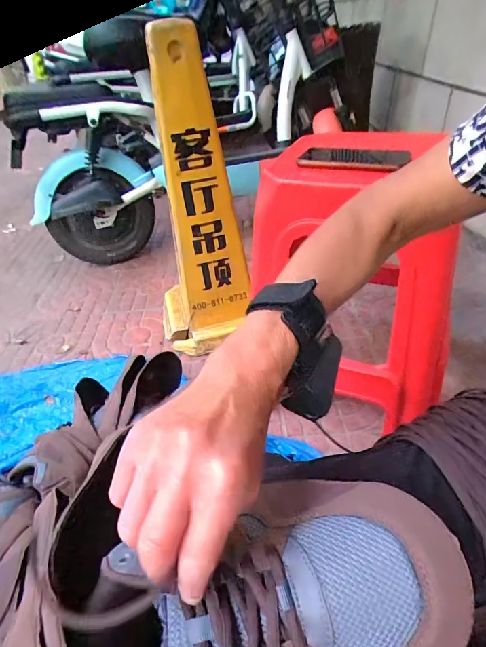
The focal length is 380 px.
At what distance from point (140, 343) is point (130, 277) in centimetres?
38.0

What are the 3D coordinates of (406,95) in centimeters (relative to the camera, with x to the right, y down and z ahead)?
(78.4, -109.4, 182.2)

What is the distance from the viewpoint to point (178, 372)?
0.719 meters

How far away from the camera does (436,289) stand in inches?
22.68

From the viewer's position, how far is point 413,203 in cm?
27.9

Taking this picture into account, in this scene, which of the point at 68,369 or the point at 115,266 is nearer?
the point at 68,369

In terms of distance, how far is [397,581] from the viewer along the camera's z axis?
0.177 meters

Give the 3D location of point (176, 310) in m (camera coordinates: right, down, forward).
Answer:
(-0.185, -0.035, 1.050)

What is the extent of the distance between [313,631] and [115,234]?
1.269 metres

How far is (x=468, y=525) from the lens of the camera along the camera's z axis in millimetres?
276

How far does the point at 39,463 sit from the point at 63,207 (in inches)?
33.71

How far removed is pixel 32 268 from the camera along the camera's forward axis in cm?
130.8

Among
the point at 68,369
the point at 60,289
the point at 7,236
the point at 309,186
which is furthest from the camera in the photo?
the point at 7,236

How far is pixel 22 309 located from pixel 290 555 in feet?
3.938

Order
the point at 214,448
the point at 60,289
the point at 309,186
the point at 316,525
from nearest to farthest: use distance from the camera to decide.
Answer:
the point at 214,448 → the point at 316,525 → the point at 309,186 → the point at 60,289

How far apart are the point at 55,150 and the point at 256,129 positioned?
46.61 inches

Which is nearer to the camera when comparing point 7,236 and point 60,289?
point 60,289

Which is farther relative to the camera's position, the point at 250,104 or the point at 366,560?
the point at 250,104

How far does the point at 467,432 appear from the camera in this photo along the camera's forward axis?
1.027ft

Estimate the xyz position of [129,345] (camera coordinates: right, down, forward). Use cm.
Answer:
(-30.7, 6.0, 102.5)

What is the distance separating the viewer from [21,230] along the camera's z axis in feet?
5.231

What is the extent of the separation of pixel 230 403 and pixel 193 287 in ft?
2.426

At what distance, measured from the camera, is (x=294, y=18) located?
1.905 m
